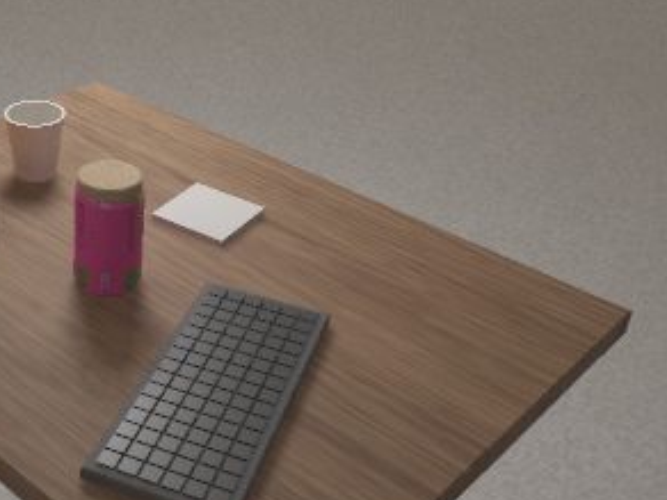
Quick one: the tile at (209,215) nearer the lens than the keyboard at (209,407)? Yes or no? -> No
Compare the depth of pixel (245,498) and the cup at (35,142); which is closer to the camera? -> Pixel (245,498)
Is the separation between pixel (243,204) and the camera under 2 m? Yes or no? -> Yes
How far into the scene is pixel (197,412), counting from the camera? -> Roughly 0.898 m
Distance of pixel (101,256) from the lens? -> Roughly 1.011 m
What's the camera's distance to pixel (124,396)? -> Roughly 0.921 m
